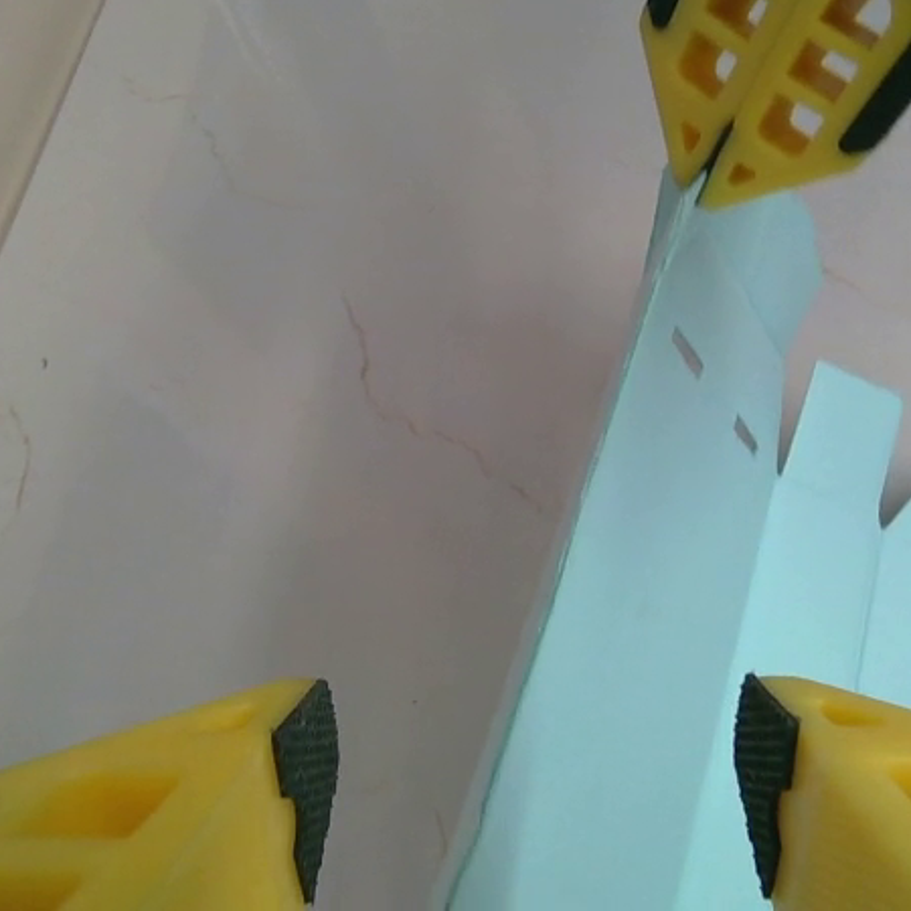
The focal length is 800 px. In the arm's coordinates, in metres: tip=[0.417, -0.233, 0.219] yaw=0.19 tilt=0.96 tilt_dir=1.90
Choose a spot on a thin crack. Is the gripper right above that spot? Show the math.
Thin crack: pixel (393, 416)
Where the gripper would land: (634, 792)
Error right in the picture ≈ -0.101 m
Error up in the picture ≈ 0.158 m
Picture right, in the arm's axes = (cos(yaw), sin(yaw)) = (cos(0.19), sin(0.19)) = (0.982, 0.189)
Picture up, in the arm's axes = (-sin(yaw), cos(yaw)) = (-0.189, 0.982)
Move = error right × picture right + error up × picture up = -0.101 × (0.982, 0.189) + 0.158 × (-0.189, 0.982) = (-0.129, 0.136) m
Target = tip + move = (0.417, -0.233) + (-0.129, 0.136) = (0.288, -0.097) m
Distance to move = √((-0.129)² + 0.136²) = 0.187 m
Lined up (within 0.02 m)? 0.187 ≥ 0.02, so no
